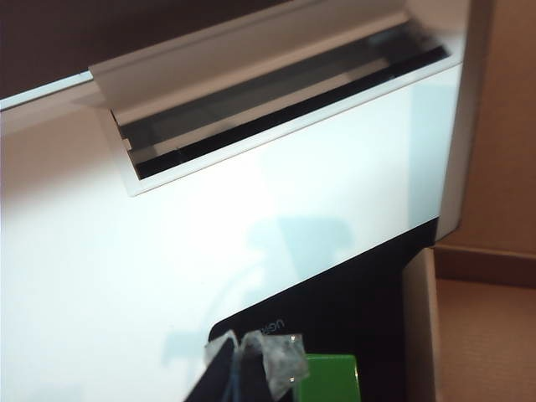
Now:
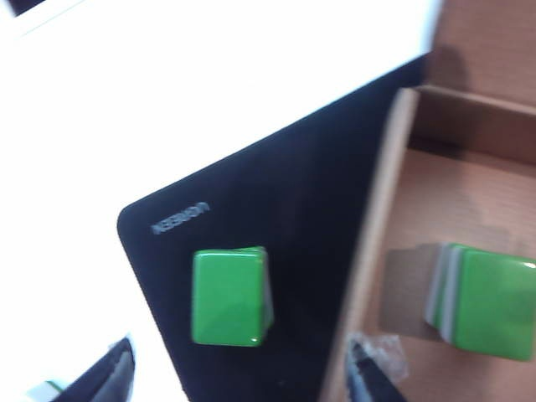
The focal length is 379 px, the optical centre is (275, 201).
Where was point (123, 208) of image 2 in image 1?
[216, 324]
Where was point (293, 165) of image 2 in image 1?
[346, 292]
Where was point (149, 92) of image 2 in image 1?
[237, 237]
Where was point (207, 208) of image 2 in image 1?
[282, 324]
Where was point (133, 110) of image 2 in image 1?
[224, 249]
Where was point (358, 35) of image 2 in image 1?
[380, 207]
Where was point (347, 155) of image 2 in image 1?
[383, 286]
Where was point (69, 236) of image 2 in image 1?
[166, 348]
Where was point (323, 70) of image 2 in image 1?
[360, 228]
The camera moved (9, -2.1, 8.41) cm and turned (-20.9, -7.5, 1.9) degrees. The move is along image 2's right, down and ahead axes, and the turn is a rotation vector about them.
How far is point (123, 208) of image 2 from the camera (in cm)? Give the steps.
Match in image 1: (216, 324)
Lens distortion: small
Corrected for the turn = (216, 324) rotated by (20.9, 7.5, -1.9) degrees = (270, 182)
Shift in x = 270 − 123 = 147 px
Pixels from centre = 270 − 275 = -5 px
Depth = (focal length × move right − pixels from centre × move ahead) ÷ shift = (379 × 9 − (-5) × 8.41) ÷ 147 = (3411 − (-42.05)) ÷ 147 = 3453.05 ÷ 147 = 23.5 cm
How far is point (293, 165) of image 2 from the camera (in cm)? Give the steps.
Match in image 1: (346, 292)
Lens distortion: small
Corrected for the turn = (346, 292) rotated by (20.9, 7.5, -1.9) degrees = (398, 149)
Shift in x = 398 − 293 = 105 px
Pixels from centre = 398 − 275 = 123 px
Depth = (focal length × move right − pixels from centre × move ahead) ÷ shift = (379 × 9 − 123 × 8.41) ÷ 105 = (3411 − 1034.43) ÷ 105 = 2376.57 ÷ 105 = 22.6 cm
